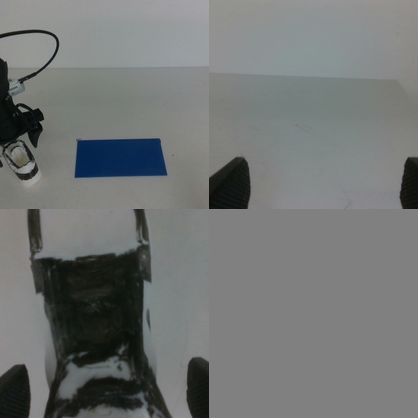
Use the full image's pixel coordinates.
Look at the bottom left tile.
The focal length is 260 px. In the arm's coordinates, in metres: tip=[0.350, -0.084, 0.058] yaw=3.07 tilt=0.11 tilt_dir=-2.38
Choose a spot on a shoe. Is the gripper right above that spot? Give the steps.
Shoe: pixel (97, 325)
Going straight down, the gripper lands at: (107, 349)
Offset right in the image ≈ -0.007 m
Offset up in the image ≈ 0.034 m
Image right, in the arm's axes = (cos(yaw), sin(yaw)) = (cos(3.07), sin(3.07)) = (-0.997, 0.072)
Image up, in the arm's axes = (-sin(yaw), cos(yaw)) = (-0.072, -0.997)
Move = offset right * image right + offset up * image up = -0.007 * (-0.997, 0.072) + 0.034 * (-0.072, -0.997) = (0.005, -0.034) m
Target = tip + move = (0.350, -0.084) + (0.005, -0.034) = (0.355, -0.118) m
Distance to move = sqrt(0.005^2 + (-0.034)^2) = 0.034 m
Lined up (within 0.02 m)? 0.034 >= 0.02, so no
